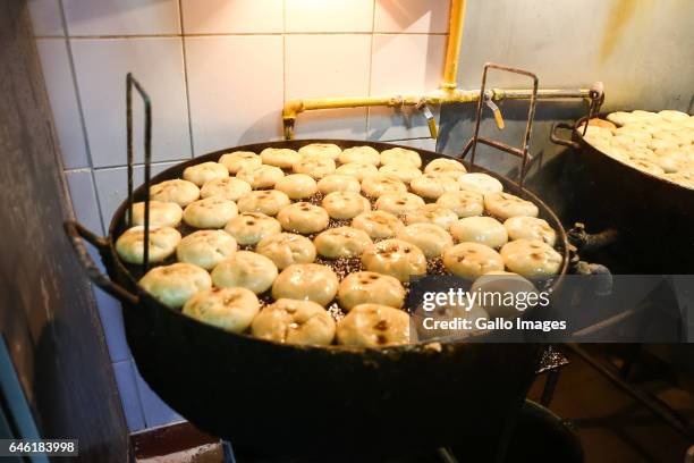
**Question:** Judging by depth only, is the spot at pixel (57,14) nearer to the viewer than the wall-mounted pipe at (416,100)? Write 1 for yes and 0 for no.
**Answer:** 1

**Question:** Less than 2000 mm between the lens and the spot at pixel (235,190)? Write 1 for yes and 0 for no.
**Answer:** 1

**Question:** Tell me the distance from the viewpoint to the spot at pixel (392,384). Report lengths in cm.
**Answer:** About 75.7 cm

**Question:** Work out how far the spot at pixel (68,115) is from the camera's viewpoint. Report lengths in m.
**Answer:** About 1.155 m

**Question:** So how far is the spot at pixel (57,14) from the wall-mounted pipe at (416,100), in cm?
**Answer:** About 70.0 cm

